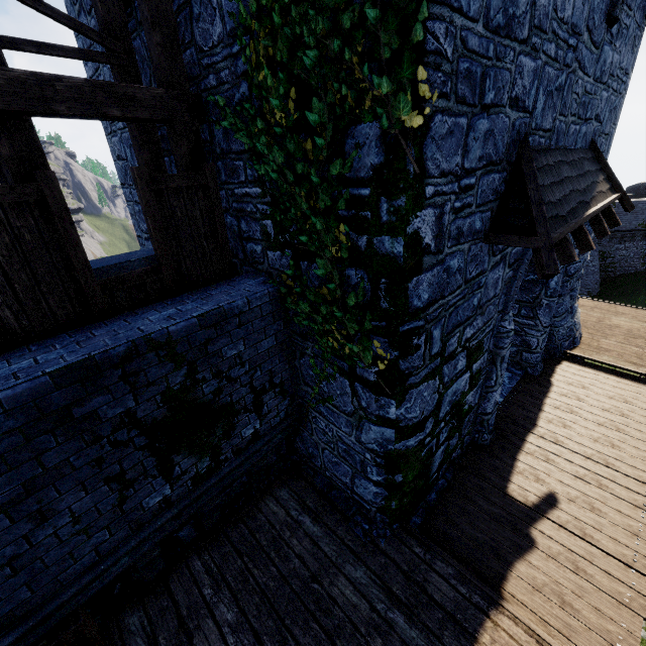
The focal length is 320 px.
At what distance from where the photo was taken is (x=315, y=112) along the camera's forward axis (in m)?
3.31

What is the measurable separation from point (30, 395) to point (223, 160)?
396 centimetres

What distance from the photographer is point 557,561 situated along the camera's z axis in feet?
16.2

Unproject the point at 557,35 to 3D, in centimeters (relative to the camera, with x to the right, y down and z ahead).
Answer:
(311, -380, 428)

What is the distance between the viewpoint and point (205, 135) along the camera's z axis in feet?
16.9

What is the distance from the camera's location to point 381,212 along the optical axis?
330 cm

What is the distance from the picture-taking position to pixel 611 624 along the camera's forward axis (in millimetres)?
4250

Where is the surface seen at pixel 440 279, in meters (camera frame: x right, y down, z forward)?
(1.42, -0.53, 3.89)

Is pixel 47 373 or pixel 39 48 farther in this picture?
pixel 39 48

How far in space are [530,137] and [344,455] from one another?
559cm

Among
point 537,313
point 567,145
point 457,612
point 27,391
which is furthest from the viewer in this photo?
point 537,313

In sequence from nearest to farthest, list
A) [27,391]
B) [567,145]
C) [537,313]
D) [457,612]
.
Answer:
[27,391], [457,612], [567,145], [537,313]

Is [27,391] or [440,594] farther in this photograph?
[440,594]

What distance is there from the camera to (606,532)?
526cm

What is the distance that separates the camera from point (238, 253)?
5.70 metres

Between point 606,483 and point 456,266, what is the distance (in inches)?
216

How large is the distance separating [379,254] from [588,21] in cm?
537

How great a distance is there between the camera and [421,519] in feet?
18.4

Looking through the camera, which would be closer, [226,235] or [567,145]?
[226,235]

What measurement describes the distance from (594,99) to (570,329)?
6.24 m

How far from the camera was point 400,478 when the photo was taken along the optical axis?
16.3 feet

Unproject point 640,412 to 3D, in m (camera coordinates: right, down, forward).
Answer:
(7.43, 2.09, 7.56)

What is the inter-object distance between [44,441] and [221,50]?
16.3ft
